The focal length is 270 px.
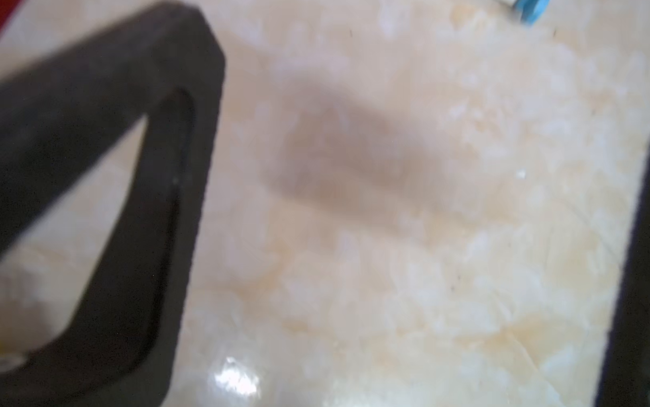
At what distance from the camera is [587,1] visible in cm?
19.2

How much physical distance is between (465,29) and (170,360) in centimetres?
25.2

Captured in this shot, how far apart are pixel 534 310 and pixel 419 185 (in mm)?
109

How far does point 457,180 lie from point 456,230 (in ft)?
0.105

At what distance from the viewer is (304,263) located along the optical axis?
177mm

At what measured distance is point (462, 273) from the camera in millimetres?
174

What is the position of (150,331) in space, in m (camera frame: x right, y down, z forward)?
(-0.041, 0.028, 0.070)

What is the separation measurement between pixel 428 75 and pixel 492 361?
18.8 centimetres

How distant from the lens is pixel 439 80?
19.0 centimetres

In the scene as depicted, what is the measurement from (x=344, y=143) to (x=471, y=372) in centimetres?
16.1

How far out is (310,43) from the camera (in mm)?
200

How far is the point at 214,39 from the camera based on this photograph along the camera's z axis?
78mm

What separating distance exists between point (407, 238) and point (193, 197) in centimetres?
13.7

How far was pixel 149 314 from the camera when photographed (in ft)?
0.230

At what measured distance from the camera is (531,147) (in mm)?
180

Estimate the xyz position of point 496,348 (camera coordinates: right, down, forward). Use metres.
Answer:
(0.111, 0.087, 0.171)

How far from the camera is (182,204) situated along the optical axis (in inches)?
2.85

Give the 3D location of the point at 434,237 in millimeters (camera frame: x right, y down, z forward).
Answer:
(73, 21, 175)
